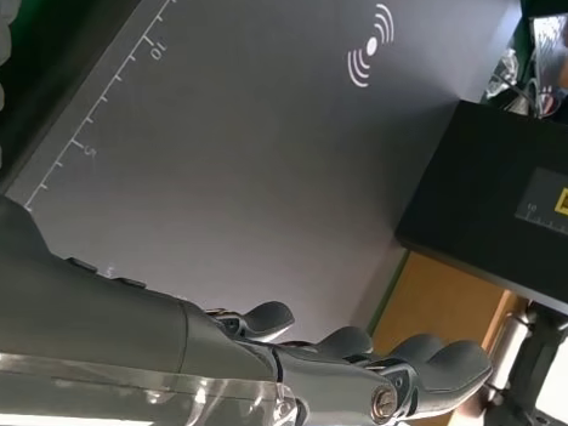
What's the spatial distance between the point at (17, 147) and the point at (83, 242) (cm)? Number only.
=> 5
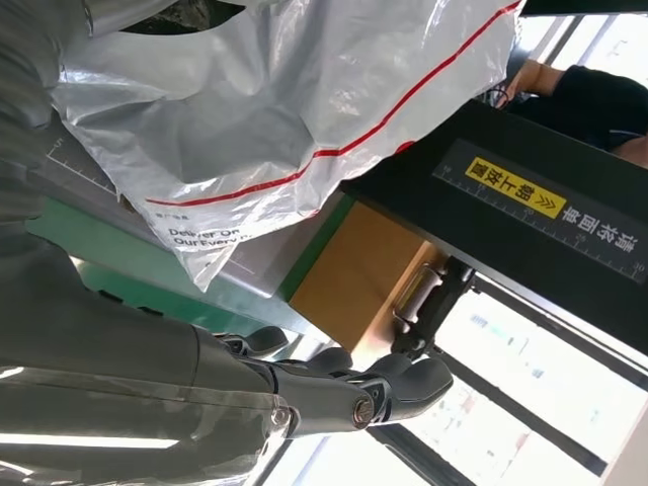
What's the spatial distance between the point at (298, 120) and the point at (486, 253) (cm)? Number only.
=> 24
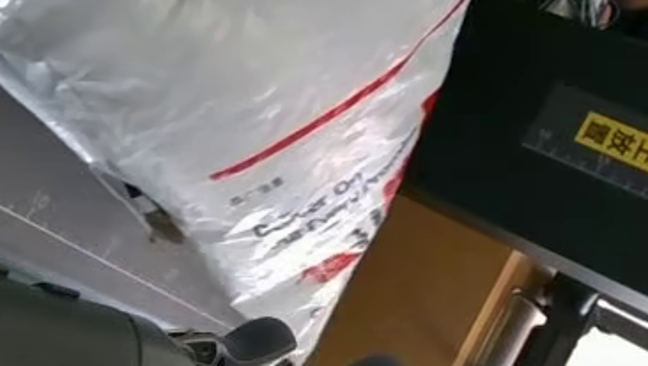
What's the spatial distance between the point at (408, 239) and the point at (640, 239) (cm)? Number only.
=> 23
